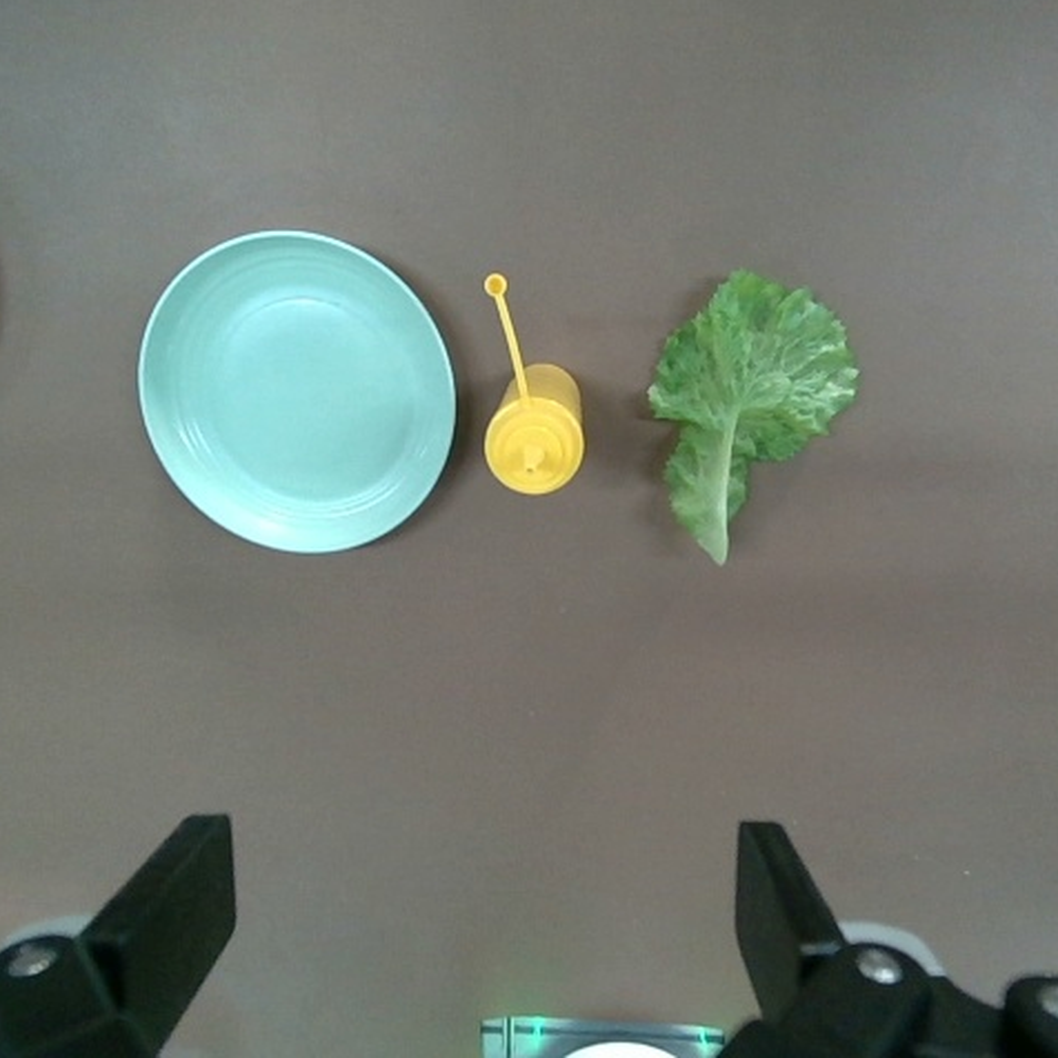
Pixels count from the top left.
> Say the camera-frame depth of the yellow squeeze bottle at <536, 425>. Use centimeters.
About 40.4 cm from the camera.
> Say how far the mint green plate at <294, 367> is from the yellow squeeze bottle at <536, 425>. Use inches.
That's roughly 8.6 in.
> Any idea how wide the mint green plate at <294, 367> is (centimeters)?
About 19.7 cm, judging by the image.
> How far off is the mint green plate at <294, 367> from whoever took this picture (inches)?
Roughly 21.5 in.
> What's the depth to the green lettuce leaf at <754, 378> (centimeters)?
About 52.0 cm from the camera.
